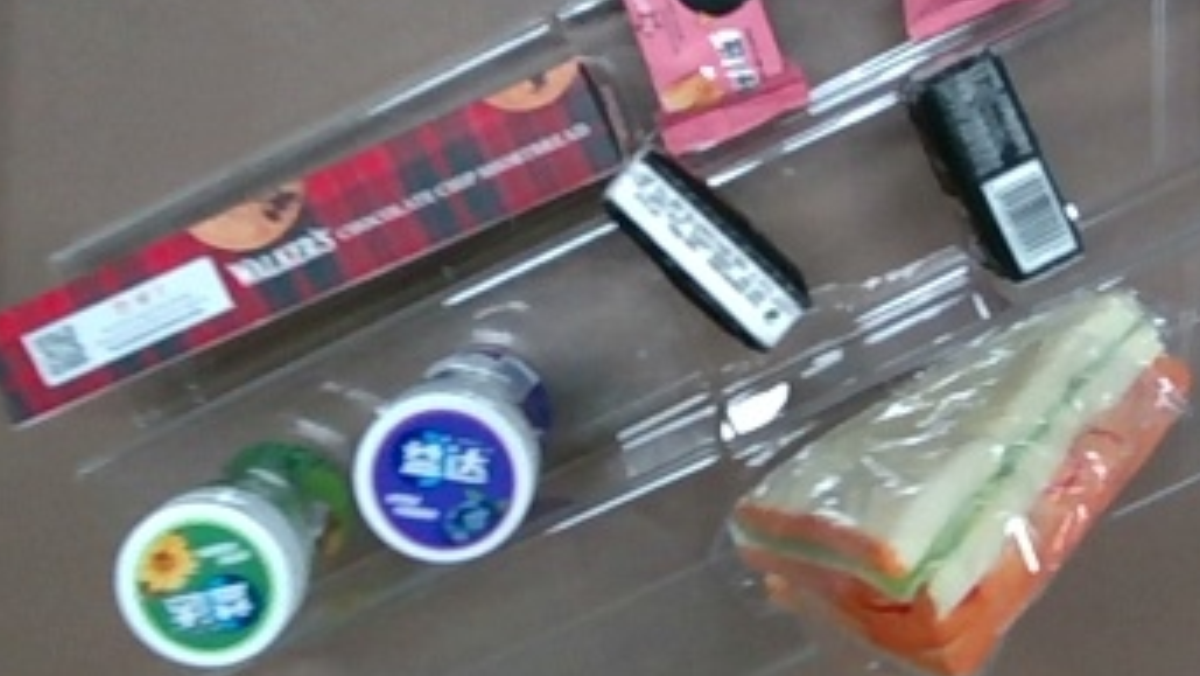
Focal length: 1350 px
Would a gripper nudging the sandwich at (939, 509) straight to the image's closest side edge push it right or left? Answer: Right
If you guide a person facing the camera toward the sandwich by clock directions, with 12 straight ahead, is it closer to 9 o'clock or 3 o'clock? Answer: 9 o'clock
